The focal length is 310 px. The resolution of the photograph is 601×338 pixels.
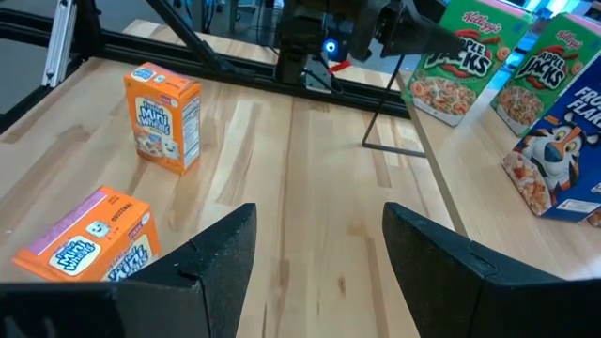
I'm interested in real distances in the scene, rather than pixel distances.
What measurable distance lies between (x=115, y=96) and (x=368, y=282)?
479 mm

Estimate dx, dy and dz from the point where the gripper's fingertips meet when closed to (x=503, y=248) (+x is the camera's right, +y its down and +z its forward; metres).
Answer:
(0.149, 0.044, 0.127)

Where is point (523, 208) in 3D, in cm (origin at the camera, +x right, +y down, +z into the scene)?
(20.4, 3.7, 27.5)

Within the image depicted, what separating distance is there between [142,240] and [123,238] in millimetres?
27

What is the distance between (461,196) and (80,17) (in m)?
0.638

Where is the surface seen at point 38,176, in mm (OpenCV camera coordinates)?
(-312, 11, 361)

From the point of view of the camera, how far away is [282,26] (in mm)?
516

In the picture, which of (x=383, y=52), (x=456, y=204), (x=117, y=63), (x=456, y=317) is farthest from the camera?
(x=117, y=63)

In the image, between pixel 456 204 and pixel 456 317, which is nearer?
pixel 456 317

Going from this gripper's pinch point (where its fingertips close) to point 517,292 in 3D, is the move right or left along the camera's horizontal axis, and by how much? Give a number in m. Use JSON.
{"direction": "right", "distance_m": 0.027}

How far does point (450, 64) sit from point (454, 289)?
316mm

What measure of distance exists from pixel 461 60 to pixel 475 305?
322 mm

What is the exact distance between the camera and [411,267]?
8.7cm

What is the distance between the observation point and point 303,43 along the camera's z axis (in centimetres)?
53.4

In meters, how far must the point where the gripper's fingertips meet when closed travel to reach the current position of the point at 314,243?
0.278

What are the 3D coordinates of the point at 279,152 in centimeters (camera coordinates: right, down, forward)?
(-3.2, -2.5, 48.2)

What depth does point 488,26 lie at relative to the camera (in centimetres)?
29.4

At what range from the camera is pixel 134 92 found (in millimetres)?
343

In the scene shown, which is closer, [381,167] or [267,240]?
[267,240]

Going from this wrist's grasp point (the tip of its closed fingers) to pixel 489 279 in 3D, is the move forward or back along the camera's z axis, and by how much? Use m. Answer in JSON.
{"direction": "back", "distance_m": 0.051}

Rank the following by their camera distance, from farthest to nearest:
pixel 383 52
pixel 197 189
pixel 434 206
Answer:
pixel 434 206 > pixel 197 189 > pixel 383 52

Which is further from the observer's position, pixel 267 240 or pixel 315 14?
pixel 315 14

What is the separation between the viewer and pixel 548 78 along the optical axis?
333mm

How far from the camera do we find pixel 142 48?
0.591 m

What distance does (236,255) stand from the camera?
0.080 m

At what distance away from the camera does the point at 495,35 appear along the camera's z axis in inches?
11.65

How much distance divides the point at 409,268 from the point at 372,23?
0.820 ft
